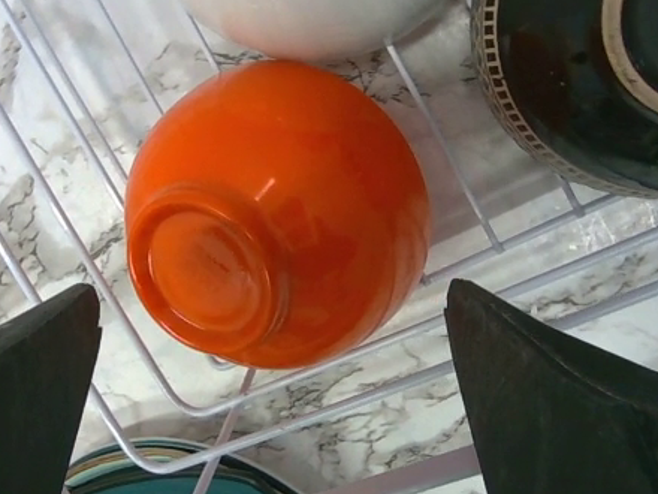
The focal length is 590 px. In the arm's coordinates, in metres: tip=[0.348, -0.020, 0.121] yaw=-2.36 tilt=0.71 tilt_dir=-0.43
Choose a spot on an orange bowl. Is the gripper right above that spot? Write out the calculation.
Orange bowl: at (277, 196)
Spot straight below the gripper: (289, 278)
Offset right in the picture ≈ -0.005 m
Offset up in the picture ≈ 0.022 m
Picture right, in the arm's axes = (cos(yaw), sin(yaw)) = (cos(-2.36), sin(-2.36)) = (-0.710, -0.704)
Picture up, in the arm's axes = (-sin(yaw), cos(yaw)) = (0.704, -0.710)
Move = offset right · picture right + offset up · picture up = -0.005 · (-0.710, -0.704) + 0.022 · (0.704, -0.710) = (0.019, -0.012) m
New position = tip + move = (0.348, -0.020) + (0.019, -0.012) = (0.367, -0.032) m
Length of the move = √(0.019² + (-0.012)²) = 0.022 m
Lined up (within 0.02 m)? 0.022 ≥ 0.02, so no
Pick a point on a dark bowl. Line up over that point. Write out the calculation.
Dark bowl: at (622, 21)
Spot straight below the gripper: (289, 278)
Offset right in the picture ≈ 0.078 m
Offset up in the picture ≈ 0.066 m
Picture right, in the arm's axes = (cos(yaw), sin(yaw)) = (cos(-2.36), sin(-2.36)) = (-0.710, -0.704)
Picture up, in the arm's axes = (-sin(yaw), cos(yaw)) = (0.704, -0.710)
Move = offset right · picture right + offset up · picture up = 0.078 · (-0.710, -0.704) + 0.066 · (0.704, -0.710) = (-0.009, -0.102) m
New position = tip + move = (0.348, -0.020) + (-0.009, -0.102) = (0.339, -0.122) m
Length of the move = √((-0.009)² + (-0.102)²) = 0.102 m
Lined up before the move (within 0.02 m)? 0.102 ≥ 0.02, so no
